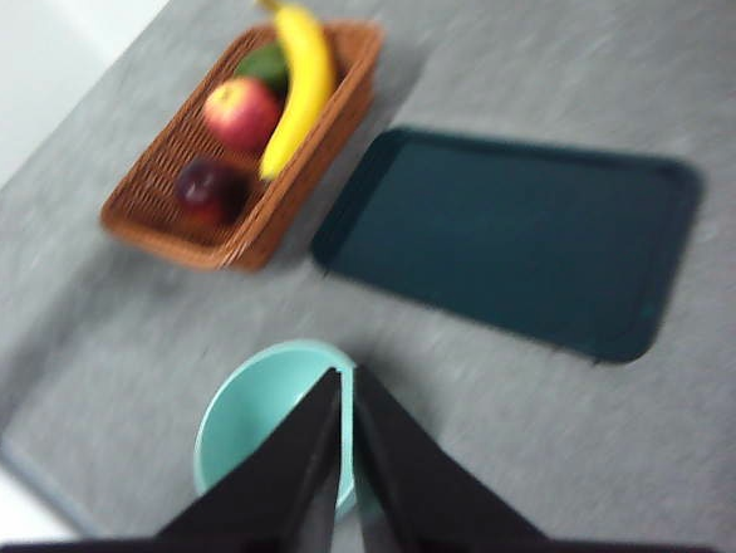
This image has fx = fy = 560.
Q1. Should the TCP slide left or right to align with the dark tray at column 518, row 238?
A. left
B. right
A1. B.

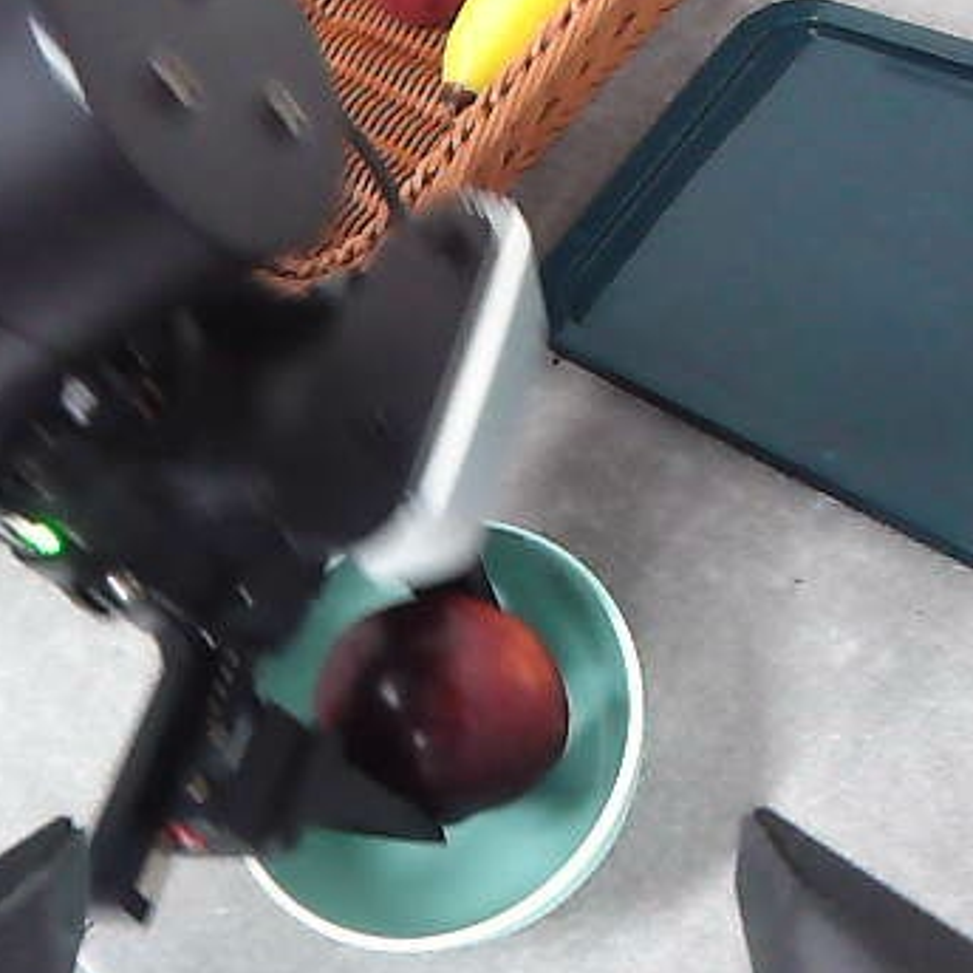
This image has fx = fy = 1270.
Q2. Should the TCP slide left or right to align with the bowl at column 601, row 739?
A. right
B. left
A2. A.

